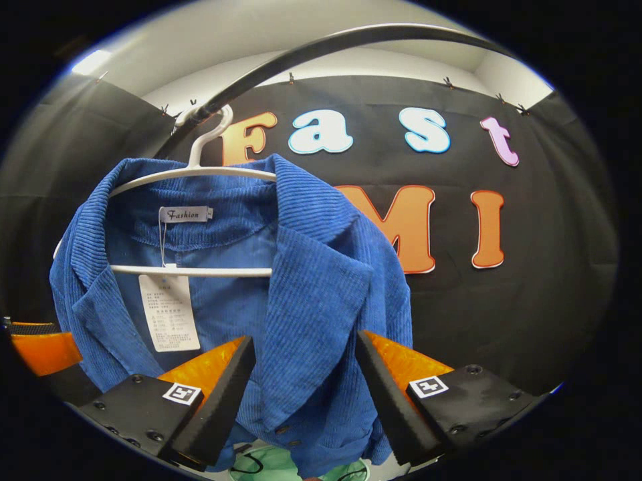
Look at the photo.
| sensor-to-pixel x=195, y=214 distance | 179 mm |
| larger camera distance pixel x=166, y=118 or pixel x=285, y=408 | Pixel x=166, y=118 |
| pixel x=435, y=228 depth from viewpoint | 688 mm |
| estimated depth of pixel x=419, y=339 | 683 mm |
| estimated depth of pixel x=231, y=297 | 186 mm |
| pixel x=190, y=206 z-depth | 177 mm |
